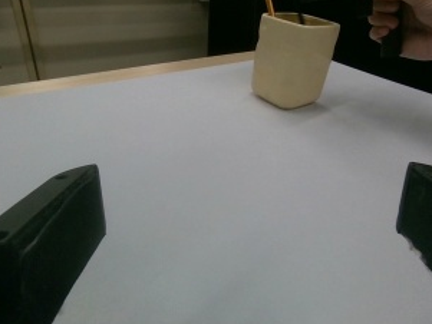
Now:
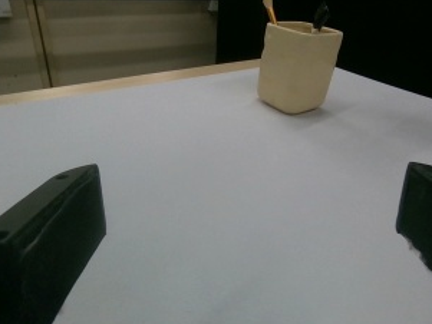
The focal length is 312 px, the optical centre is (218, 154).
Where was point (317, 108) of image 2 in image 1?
[313, 102]
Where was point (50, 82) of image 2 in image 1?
[37, 74]
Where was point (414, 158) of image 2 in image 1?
[410, 155]
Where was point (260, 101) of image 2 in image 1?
[254, 95]
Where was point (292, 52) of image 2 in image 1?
[288, 45]
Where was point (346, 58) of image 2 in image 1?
[342, 51]
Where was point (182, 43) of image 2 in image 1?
[173, 34]
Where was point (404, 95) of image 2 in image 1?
[398, 89]
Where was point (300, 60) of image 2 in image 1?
[296, 54]
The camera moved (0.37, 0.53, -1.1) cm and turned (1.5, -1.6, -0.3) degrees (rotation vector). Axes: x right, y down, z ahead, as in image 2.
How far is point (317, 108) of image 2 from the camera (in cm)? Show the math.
Same point in image 1: (313, 102)
Lens distortion: small
Corrected for the turn = (313, 102) rotated by (-1.5, 1.6, 0.3) degrees = (322, 110)
Shift in x = 322 − 317 = 5 px, too small to triangulate
Depth ≈ 46.8 cm
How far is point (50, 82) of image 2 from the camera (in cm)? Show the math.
Same point in image 1: (37, 74)
Lens distortion: small
Corrected for the turn = (37, 74) rotated by (-1.5, 1.6, 0.3) degrees = (50, 83)
Shift in y = 83 − 82 = 1 px, too small to triangulate
Depth ≈ 139.9 cm
